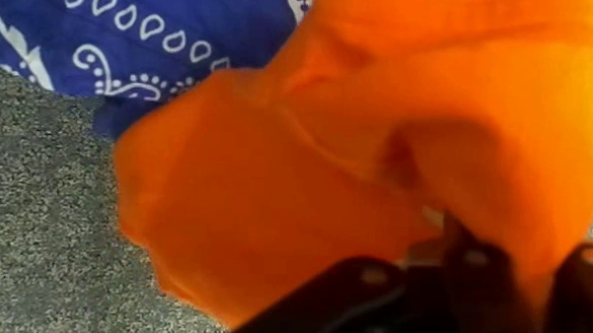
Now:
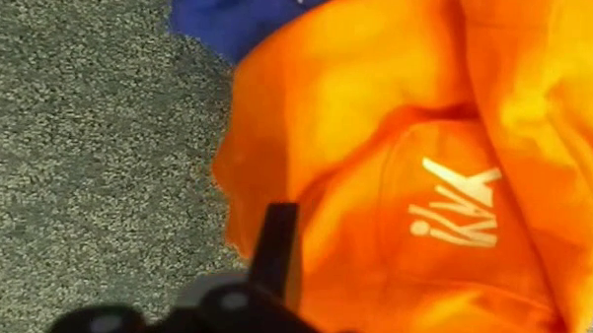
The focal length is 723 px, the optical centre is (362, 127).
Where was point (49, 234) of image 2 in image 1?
out of view
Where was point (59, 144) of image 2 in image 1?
out of view
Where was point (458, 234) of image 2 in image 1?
hidden
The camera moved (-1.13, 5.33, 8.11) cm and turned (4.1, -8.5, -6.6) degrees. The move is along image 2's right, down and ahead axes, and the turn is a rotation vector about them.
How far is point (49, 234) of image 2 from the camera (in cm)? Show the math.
In image 1: out of view, so can't triangulate
Estimated depth ≈ 99.2 cm
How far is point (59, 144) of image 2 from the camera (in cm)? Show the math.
In image 1: out of view, so can't triangulate
Estimated depth ≈ 98.2 cm
